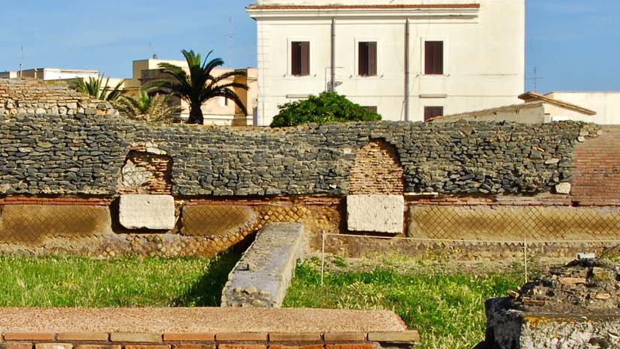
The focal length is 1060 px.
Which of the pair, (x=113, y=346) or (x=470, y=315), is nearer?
(x=113, y=346)

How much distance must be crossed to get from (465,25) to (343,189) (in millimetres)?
22088

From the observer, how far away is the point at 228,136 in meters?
14.5

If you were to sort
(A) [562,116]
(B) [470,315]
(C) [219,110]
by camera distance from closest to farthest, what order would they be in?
(B) [470,315]
(A) [562,116]
(C) [219,110]

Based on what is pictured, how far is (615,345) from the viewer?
3.67 m

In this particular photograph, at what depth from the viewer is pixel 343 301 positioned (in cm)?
978

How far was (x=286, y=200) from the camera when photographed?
14.5 m

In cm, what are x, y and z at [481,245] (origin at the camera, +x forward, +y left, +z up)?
(1450, -228, -96)

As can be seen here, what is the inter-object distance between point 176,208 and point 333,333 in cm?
1060

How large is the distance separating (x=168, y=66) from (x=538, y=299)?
30663 millimetres

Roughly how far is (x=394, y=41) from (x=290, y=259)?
2501cm

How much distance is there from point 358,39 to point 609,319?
31.9 meters

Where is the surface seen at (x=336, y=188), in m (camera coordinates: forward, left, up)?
(14.51, -0.35, -0.19)

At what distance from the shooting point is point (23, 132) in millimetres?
13942

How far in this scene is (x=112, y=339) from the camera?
376 cm

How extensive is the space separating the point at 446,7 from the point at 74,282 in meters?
26.1

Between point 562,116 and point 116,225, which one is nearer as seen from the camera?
point 116,225

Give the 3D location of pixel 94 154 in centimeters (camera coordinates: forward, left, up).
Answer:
(1399, 287, 27)

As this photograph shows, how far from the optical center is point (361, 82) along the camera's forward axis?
35.2 metres

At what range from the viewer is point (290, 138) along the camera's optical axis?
48.1 feet

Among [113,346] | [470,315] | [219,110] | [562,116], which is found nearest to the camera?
[113,346]

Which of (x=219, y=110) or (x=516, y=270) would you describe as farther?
(x=219, y=110)

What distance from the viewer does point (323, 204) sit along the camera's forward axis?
1460 cm
